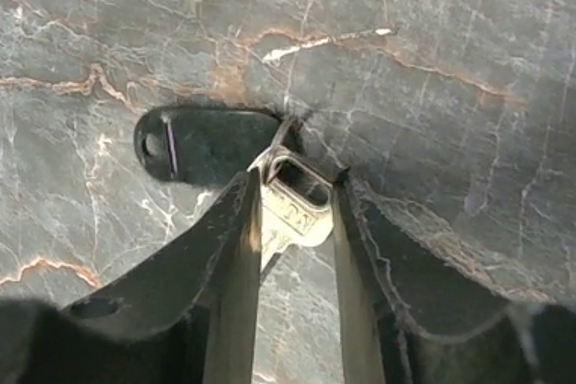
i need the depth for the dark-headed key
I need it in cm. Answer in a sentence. The dark-headed key sits 16.9 centimeters from the camera.
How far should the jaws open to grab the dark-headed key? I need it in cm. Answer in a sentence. Side to side, the width of the dark-headed key is about 2.3 centimeters.
